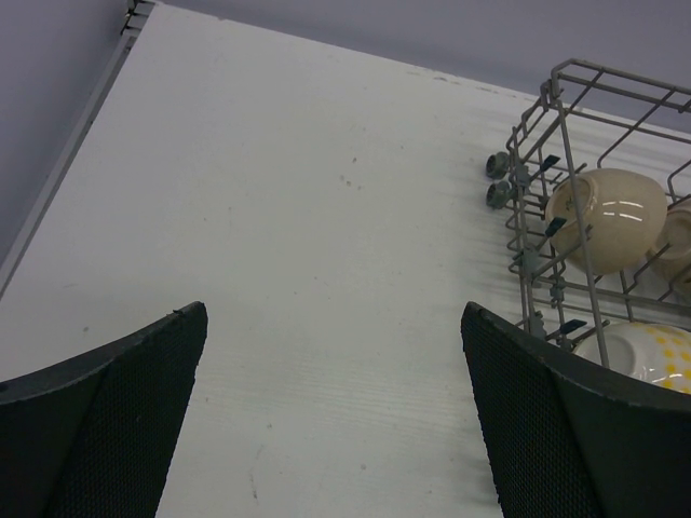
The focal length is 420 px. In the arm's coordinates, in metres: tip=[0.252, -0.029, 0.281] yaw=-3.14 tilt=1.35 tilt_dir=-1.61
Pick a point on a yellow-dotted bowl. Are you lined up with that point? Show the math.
Yellow-dotted bowl: at (651, 353)
Going straight down, the gripper lands at: (288, 429)
Error right in the picture ≈ 0.265 m
Error up in the picture ≈ 0.042 m
Picture right, in the arm's axes = (cos(yaw), sin(yaw)) = (cos(-3.14), sin(-3.14)) = (-1.000, -0.002)
Picture up, in the arm's axes = (-sin(yaw), cos(yaw)) = (0.002, -1.000)
Move = error right · picture right + error up · picture up = 0.265 · (-1.000, -0.002) + 0.042 · (0.002, -1.000) = (-0.265, -0.043) m
Goal = tip + move = (0.252, -0.029) + (-0.265, -0.043) = (-0.013, -0.072) m
Length of the move = √((-0.265)² + (-0.043)²) = 0.268 m
Lined up (within 0.02 m)? 0.268 ≥ 0.02, so no
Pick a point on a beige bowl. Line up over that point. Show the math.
Beige bowl: at (622, 202)
Going straight down, the gripper lands at: (288, 429)
Error right in the picture ≈ 0.296 m
Error up in the picture ≈ 0.193 m
Picture right, in the arm's axes = (cos(yaw), sin(yaw)) = (cos(-3.14), sin(-3.14)) = (-1.000, -0.002)
Picture up, in the arm's axes = (-sin(yaw), cos(yaw)) = (0.002, -1.000)
Move = error right · picture right + error up · picture up = 0.296 · (-1.000, -0.002) + 0.193 · (0.002, -1.000) = (-0.296, -0.194) m
Goal = tip + move = (0.252, -0.029) + (-0.296, -0.194) = (-0.044, -0.223) m
Length of the move = √((-0.296)² + (-0.194)²) = 0.354 m
Already lined up (within 0.02 m)? 0.354 ≥ 0.02, so no
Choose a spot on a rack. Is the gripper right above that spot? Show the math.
Rack: at (559, 291)
Going straight down, the gripper lands at: (288, 429)
Error right in the picture ≈ 0.280 m
Error up in the picture ≈ 0.141 m
Picture right, in the arm's axes = (cos(yaw), sin(yaw)) = (cos(-3.14), sin(-3.14)) = (-1.000, -0.002)
Picture up, in the arm's axes = (-sin(yaw), cos(yaw)) = (0.002, -1.000)
Move = error right · picture right + error up · picture up = 0.280 · (-1.000, -0.002) + 0.141 · (0.002, -1.000) = (-0.280, -0.142) m
Goal = tip + move = (0.252, -0.029) + (-0.280, -0.142) = (-0.028, -0.171) m
Length of the move = √((-0.280)² + (-0.142)²) = 0.314 m
Lined up (within 0.02 m)? 0.314 ≥ 0.02, so no
